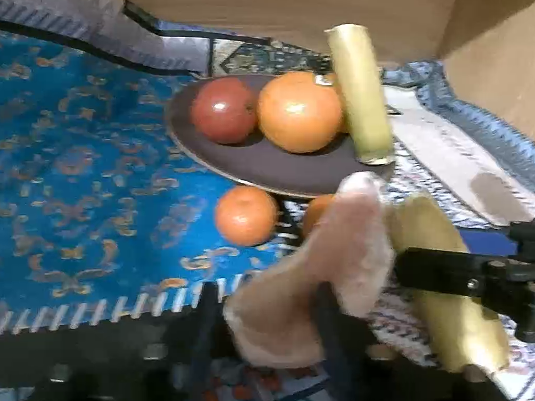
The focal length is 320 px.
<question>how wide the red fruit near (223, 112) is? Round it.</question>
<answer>about 5 centimeters</answer>
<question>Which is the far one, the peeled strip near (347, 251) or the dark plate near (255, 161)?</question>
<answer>the dark plate</answer>
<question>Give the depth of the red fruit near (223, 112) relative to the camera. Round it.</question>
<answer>about 21 centimeters</answer>
